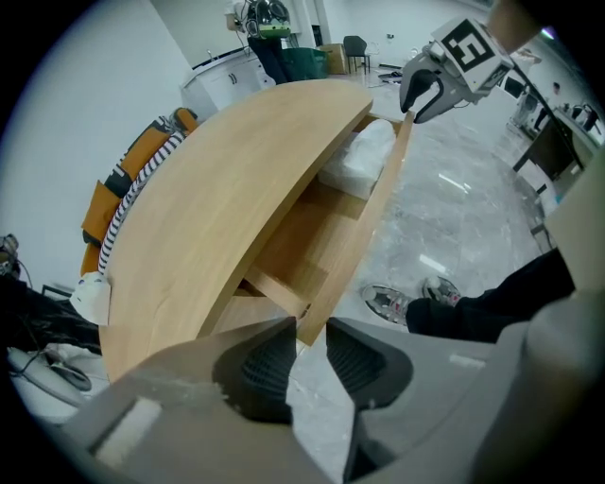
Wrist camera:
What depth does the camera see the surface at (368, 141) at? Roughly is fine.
Estimated at 16cm.

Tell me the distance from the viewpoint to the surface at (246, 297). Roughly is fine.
The depth is 13cm.

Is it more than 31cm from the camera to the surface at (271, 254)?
nope

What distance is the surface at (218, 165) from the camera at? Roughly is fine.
I'd say 15cm.

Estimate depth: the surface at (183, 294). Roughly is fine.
About 10cm from the camera.

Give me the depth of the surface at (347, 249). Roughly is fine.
12cm or so.

